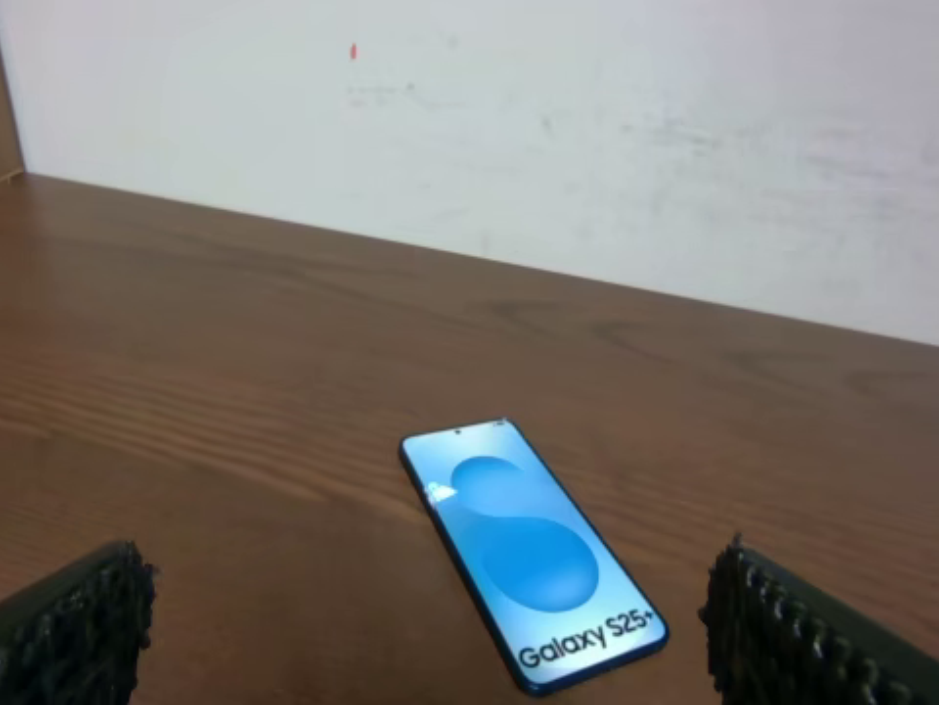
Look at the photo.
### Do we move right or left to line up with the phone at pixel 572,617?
Right.

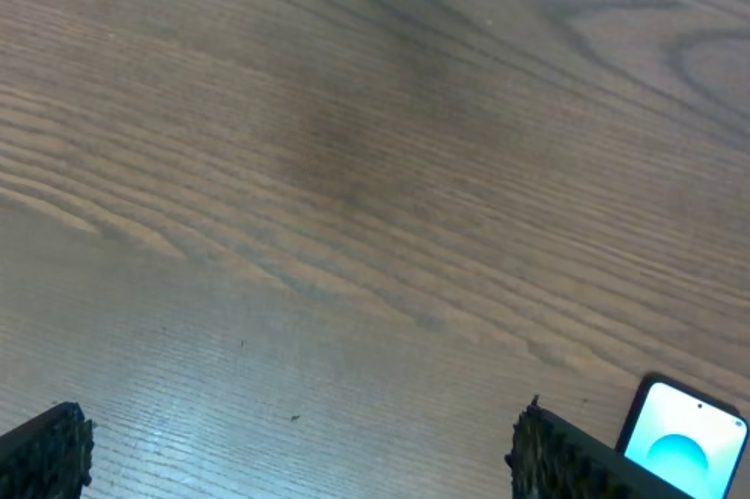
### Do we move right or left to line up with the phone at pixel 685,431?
Right.

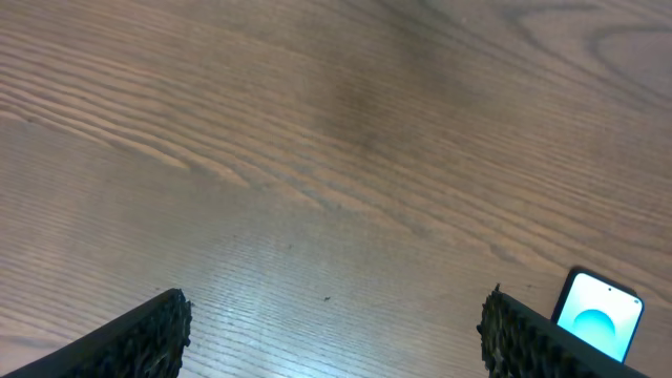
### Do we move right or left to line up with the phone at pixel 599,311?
Right.

